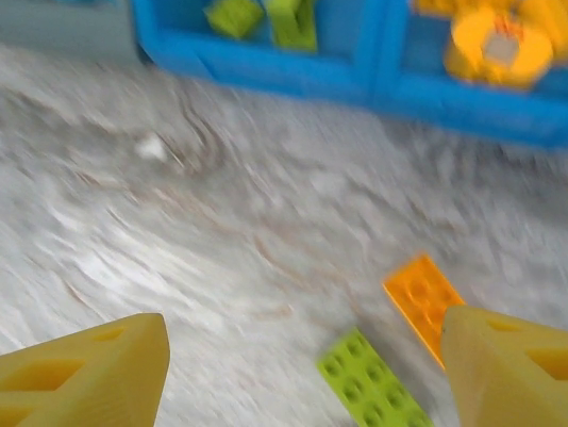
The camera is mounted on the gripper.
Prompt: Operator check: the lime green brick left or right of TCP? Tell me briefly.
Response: Easy: right.

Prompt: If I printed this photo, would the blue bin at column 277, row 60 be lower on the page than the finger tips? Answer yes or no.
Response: No.

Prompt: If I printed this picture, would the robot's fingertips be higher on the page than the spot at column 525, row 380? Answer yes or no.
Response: Yes.

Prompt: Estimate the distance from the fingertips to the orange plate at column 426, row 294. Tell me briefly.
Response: 6.3 inches.

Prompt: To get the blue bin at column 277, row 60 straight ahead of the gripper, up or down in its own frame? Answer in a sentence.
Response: It's up in the gripper's frame.

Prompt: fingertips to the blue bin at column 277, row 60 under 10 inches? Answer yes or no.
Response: Yes.

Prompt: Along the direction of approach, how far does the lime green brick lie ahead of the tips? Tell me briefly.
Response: 3.4 inches more.

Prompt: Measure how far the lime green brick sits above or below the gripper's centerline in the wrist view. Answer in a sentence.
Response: I'd say 5.0 inches down.

